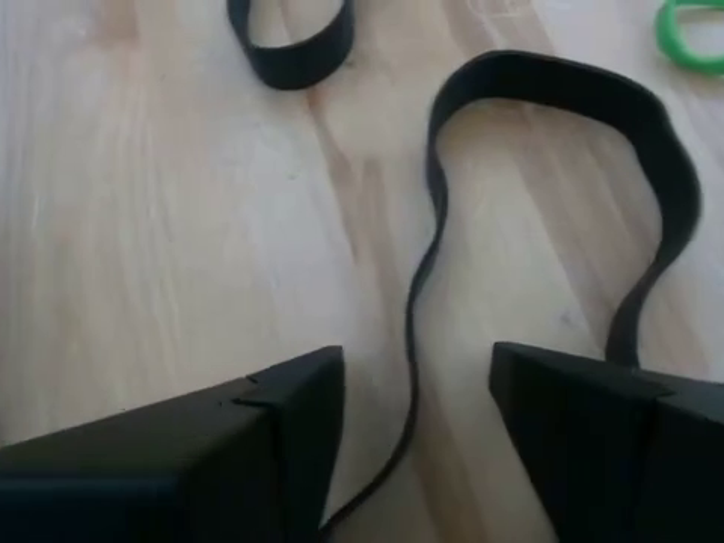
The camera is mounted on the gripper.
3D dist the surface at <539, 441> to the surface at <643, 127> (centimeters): 8.0
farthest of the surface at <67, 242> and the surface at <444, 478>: surface at <67, 242>
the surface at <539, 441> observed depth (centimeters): 8.7
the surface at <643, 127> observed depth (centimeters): 11.6
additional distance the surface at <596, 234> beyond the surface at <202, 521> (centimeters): 7.0
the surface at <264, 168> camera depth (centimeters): 12.7
